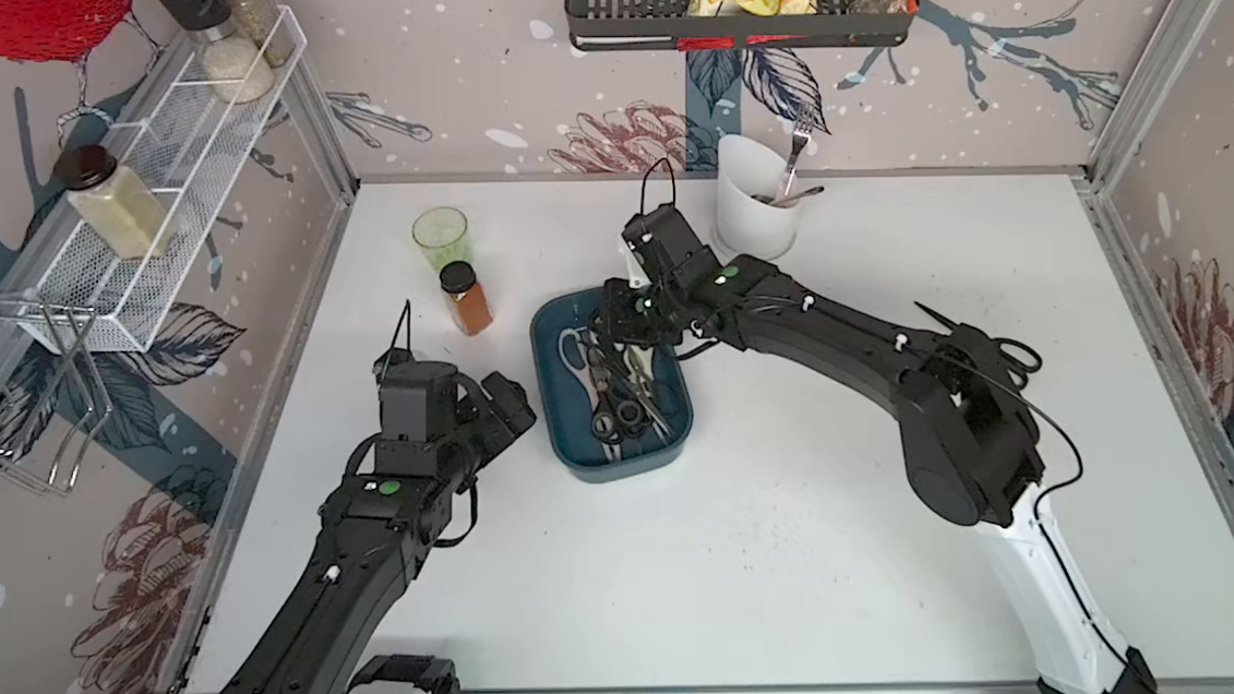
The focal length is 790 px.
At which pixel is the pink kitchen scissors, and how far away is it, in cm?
(577, 346), 101.7 cm
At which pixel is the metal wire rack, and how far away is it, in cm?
(1, 392), 67.4 cm
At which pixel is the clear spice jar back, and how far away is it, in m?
(258, 12), 0.865 m
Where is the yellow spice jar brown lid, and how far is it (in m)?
(118, 204), 0.674 m
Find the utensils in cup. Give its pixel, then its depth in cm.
(785, 195), 108.9 cm
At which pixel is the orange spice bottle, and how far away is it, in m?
(467, 298), 1.002 m
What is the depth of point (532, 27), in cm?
109.5
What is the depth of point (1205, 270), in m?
1.037
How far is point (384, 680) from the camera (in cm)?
64.6
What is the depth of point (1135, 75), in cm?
113.2
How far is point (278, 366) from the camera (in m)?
1.083
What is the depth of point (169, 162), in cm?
81.2
